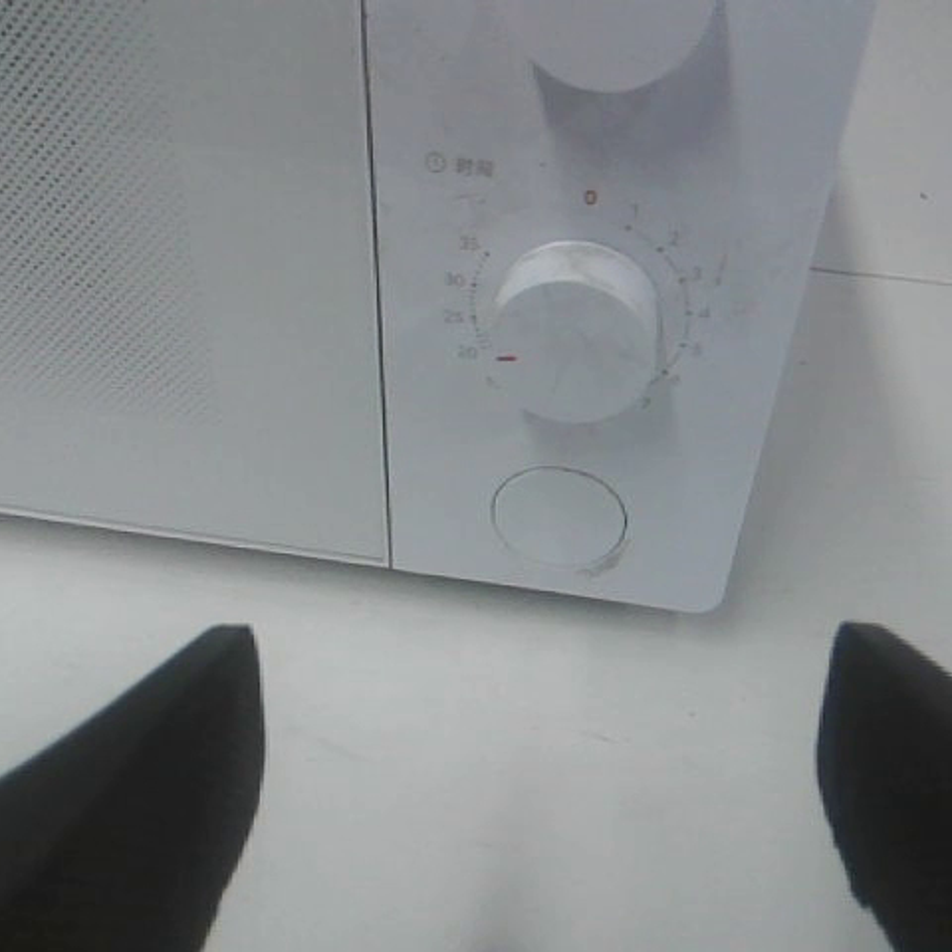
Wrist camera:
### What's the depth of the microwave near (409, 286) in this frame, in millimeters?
226 millimeters.

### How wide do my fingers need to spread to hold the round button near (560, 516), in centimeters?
3.5 centimeters.

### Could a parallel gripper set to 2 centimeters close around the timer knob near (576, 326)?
No.

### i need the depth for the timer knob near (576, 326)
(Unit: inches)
8.1 inches.

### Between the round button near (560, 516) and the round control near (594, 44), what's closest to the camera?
The round control.

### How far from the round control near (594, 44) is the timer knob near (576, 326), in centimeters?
5.6 centimeters.

